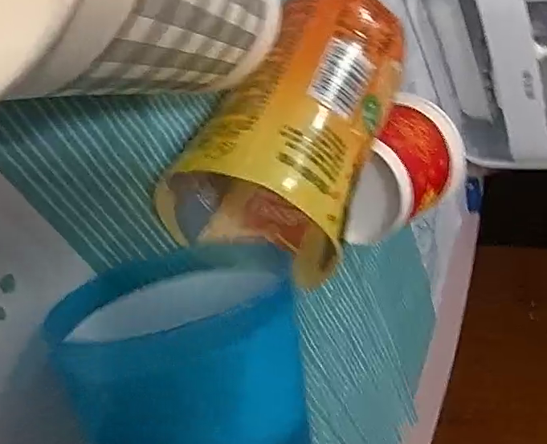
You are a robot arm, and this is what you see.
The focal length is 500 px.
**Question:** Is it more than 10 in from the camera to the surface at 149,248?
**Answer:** no

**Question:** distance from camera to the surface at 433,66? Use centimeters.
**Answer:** 59.9 cm

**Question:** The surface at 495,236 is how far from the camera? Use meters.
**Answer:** 2.644 m

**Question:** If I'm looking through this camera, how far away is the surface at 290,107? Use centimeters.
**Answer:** 19.7 cm

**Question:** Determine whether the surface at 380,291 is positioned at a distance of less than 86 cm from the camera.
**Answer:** yes

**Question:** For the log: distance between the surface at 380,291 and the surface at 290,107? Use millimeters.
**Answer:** 249 mm

